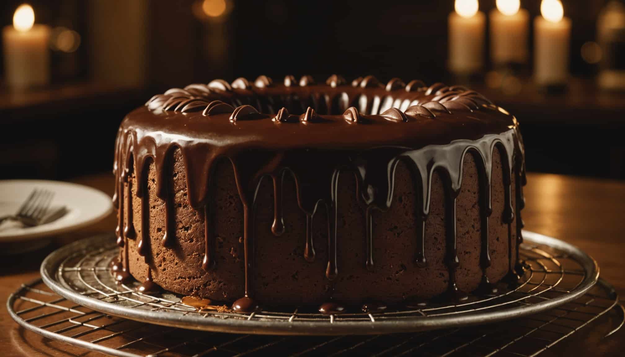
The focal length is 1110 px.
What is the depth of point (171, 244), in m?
0.709
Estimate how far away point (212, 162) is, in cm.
67.9
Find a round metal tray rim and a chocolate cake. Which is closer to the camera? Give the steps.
Round metal tray rim: at (325, 324), depth: about 59.3 cm
Chocolate cake: at (319, 191), depth: about 66.7 cm
Comparison: 59.3 < 66.7
Closer to the camera: round metal tray rim
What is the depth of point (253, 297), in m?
0.686
